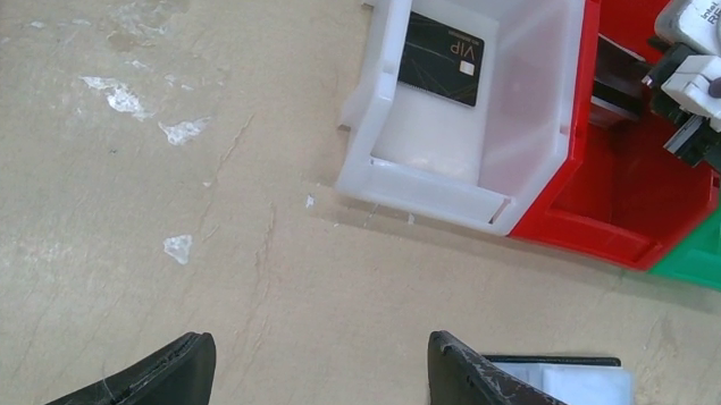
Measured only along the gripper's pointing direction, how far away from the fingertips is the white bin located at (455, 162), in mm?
I'd say 202 mm.
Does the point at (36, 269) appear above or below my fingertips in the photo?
In the photo, the point at (36, 269) is above the fingertips.
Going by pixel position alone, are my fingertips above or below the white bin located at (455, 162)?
In the image, the fingertips are below the white bin located at (455, 162).
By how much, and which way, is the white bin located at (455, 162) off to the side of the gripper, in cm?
8.7 cm right to line up with the white bin located at (455, 162).
